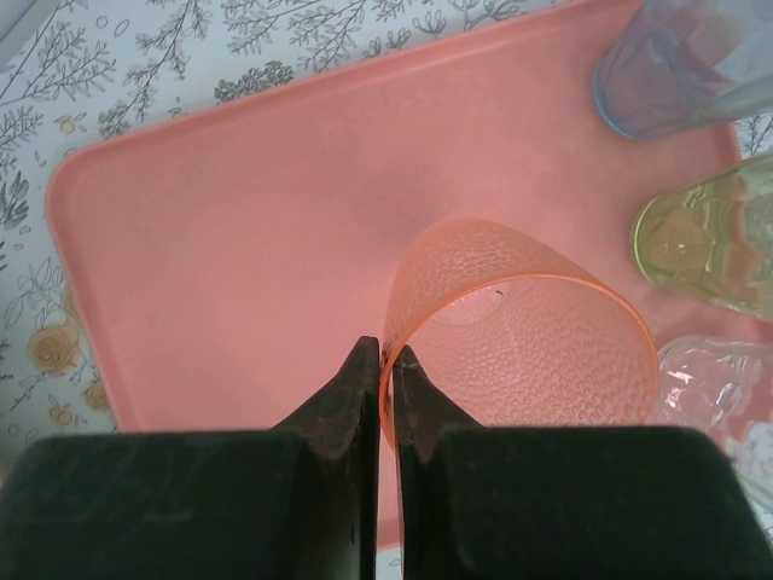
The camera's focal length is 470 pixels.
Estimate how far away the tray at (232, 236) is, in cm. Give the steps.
Real size ≈ 39.3 cm
Opposite edges: (70, 278), (736, 157)
Apparent size = √((736 − 70)² + (278 − 157)²) = 677 px
Depth = focal length × real size / apparent size = 470 × 39.3 / 677 = 27.3 cm
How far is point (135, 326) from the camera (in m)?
0.276
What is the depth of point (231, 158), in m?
0.269
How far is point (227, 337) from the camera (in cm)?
27.7
